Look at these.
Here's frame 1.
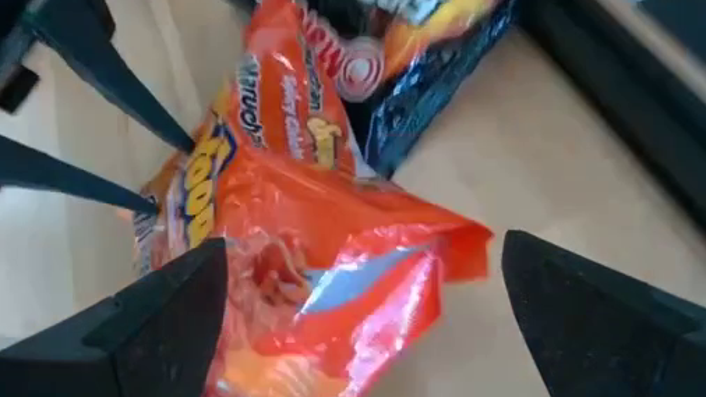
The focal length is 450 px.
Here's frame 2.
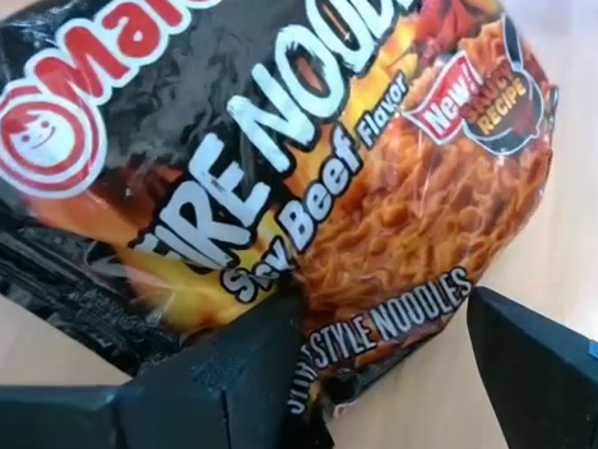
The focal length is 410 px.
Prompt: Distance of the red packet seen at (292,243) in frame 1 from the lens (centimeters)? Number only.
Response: 12.8

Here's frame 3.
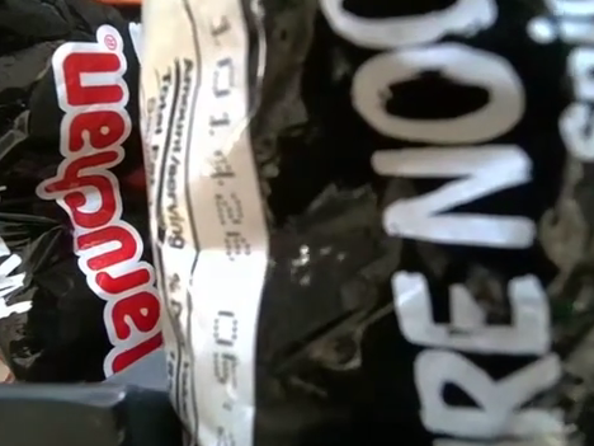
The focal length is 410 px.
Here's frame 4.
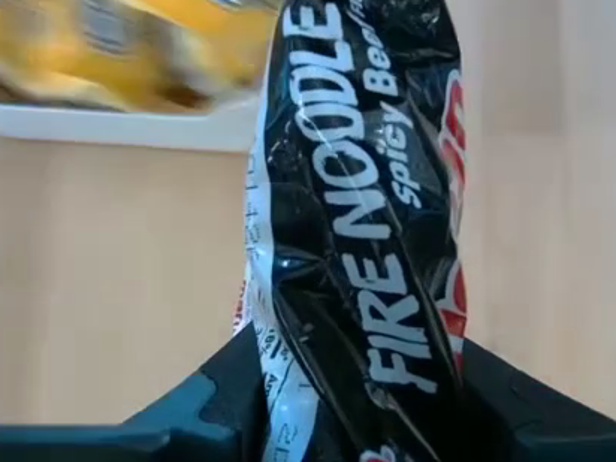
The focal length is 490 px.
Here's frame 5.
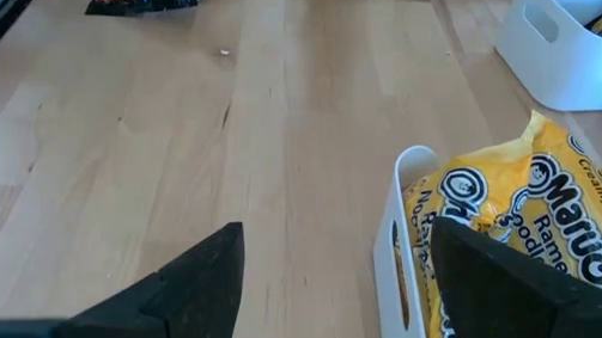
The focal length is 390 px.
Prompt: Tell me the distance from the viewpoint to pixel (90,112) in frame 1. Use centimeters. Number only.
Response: 26.1

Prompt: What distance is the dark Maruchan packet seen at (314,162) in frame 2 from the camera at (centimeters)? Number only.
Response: 8.8

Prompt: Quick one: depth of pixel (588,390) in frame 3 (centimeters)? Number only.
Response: 4.2

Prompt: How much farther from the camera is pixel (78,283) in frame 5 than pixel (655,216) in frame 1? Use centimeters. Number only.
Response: 7.8

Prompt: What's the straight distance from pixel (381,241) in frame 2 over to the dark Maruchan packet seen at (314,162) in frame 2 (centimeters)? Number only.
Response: 2.4

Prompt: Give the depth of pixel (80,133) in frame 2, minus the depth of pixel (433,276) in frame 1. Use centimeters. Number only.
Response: -4.2

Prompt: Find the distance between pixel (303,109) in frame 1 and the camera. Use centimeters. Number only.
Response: 15.4

